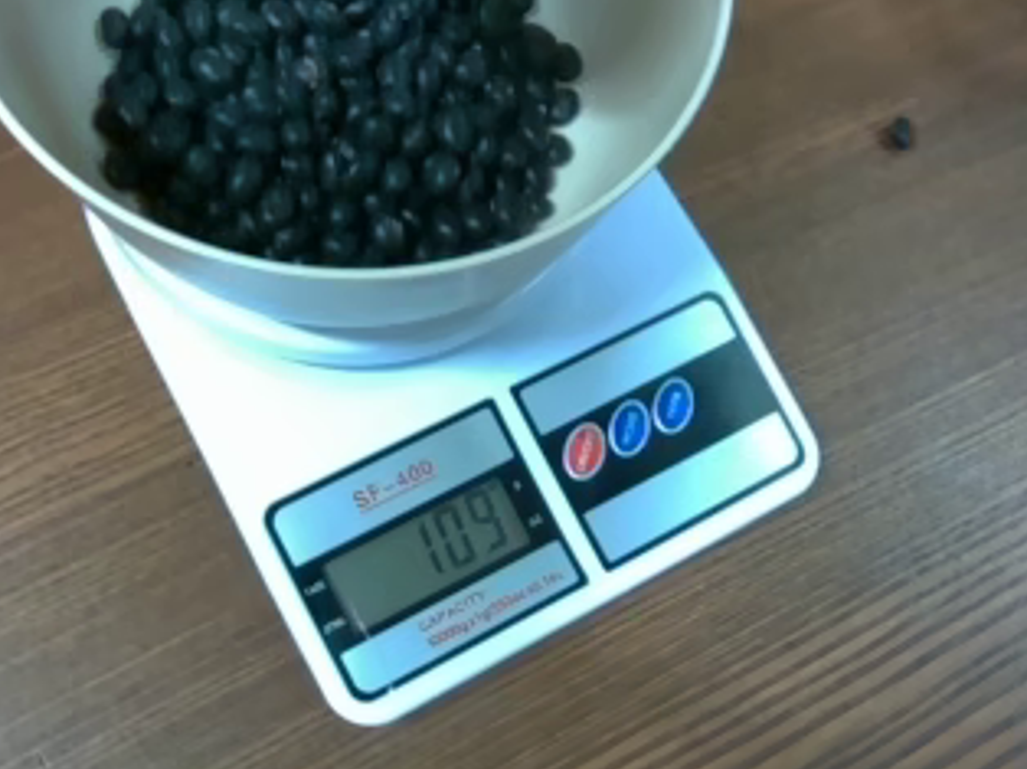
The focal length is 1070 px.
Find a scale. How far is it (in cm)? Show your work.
Position in the image: (479, 463)
Endpoints: (215, 482), (701, 239)
Span in the image = √((701 − 215)² + (482 − 239)²) = 543 px
Real span ≈ 15.1 cm
Distance = focal length × real span ÷ span in the image = 1070 × 15.1 ÷ 543 = 29.8 cm
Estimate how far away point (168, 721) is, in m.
0.274
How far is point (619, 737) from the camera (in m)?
0.286
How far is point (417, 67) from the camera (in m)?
0.269
